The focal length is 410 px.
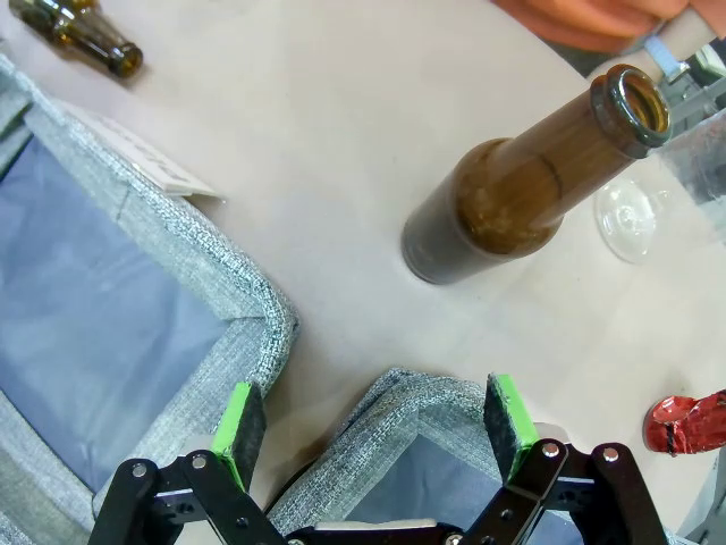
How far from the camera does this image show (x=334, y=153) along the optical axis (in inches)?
10.65

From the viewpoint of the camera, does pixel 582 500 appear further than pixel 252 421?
No

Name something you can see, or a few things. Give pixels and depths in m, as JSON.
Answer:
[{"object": "standing brown bottle", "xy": [512, 193], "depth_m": 0.155}, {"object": "Can basket", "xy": [403, 397], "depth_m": 0.178}, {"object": "red can", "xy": [686, 424], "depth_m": 0.243}]

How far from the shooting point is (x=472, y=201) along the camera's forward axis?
0.17m

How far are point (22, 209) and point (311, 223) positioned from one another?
220mm

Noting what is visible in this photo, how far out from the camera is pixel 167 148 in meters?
0.25

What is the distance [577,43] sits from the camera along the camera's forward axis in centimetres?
32.1

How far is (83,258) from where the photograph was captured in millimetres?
230

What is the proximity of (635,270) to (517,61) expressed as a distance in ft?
0.68

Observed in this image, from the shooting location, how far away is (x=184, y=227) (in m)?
0.16

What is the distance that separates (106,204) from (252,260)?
0.353 feet

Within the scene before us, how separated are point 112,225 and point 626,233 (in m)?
0.40

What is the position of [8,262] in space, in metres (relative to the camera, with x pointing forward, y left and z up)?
(0.216, 0.257, 0.012)

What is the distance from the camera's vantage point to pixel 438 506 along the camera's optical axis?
0.24m

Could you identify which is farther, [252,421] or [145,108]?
[145,108]

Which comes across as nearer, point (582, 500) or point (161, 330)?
point (582, 500)

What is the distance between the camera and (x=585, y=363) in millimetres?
280

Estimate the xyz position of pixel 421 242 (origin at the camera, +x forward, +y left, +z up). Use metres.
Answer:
(0.238, -0.033, 0.022)
